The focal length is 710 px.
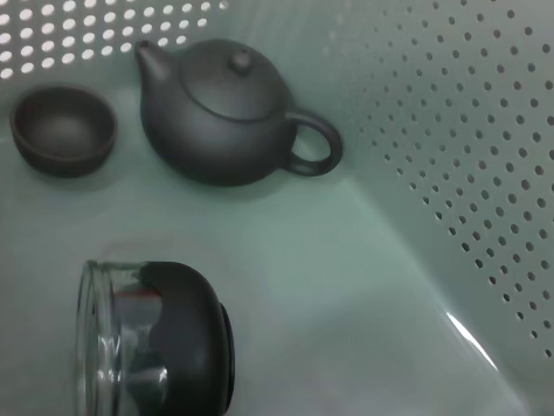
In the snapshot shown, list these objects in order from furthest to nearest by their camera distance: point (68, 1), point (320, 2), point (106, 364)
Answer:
point (320, 2) → point (68, 1) → point (106, 364)

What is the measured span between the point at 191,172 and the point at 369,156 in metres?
0.097

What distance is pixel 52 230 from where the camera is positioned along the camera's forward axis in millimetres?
330

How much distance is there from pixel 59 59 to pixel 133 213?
82 millimetres

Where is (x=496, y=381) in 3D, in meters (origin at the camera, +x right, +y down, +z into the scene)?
(0.107, 0.085, 0.350)

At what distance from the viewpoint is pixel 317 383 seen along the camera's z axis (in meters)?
0.324

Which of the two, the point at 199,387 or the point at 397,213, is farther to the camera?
the point at 397,213

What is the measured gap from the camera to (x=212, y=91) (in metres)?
0.340

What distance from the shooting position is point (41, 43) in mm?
330

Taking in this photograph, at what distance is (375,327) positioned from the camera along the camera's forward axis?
1.147 ft

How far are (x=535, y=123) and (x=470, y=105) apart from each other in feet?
0.106

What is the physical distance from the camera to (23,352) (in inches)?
11.61

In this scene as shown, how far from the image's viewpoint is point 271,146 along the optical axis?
358 millimetres

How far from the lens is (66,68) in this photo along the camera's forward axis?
1.149ft

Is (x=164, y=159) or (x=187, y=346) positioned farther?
(x=164, y=159)

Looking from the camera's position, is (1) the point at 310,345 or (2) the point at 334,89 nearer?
(1) the point at 310,345

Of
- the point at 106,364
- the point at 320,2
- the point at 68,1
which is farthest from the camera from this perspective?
the point at 320,2

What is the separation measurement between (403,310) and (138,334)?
0.538 ft

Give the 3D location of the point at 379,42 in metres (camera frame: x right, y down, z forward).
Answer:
(0.050, -0.080, 0.346)

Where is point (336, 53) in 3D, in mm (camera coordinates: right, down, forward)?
(31, -81, 370)

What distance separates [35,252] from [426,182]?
7.45 inches

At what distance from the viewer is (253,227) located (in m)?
0.362

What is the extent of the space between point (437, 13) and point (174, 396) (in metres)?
0.197
